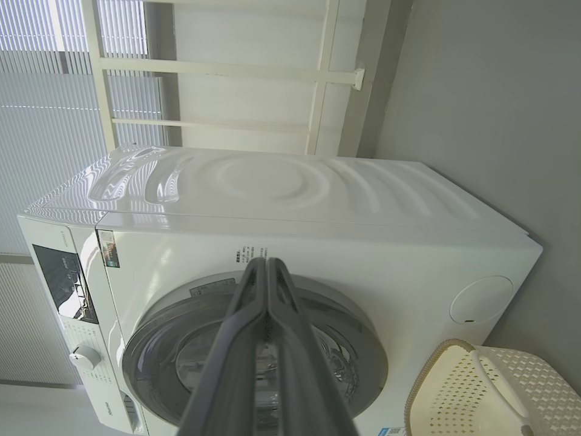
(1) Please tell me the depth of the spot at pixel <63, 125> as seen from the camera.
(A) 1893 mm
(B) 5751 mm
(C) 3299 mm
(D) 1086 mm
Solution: (D) 1086 mm
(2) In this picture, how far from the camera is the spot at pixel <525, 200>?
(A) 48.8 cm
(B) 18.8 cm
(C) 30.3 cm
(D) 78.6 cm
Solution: (A) 48.8 cm
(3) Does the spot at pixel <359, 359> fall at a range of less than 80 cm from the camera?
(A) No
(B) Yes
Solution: (B) Yes
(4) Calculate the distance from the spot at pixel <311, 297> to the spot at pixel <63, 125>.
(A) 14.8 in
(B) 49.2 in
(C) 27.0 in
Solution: (B) 49.2 in
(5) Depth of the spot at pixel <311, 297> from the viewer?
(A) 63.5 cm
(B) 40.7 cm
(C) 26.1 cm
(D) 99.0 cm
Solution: (B) 40.7 cm
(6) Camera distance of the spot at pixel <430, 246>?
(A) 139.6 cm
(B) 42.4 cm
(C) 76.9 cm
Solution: (B) 42.4 cm
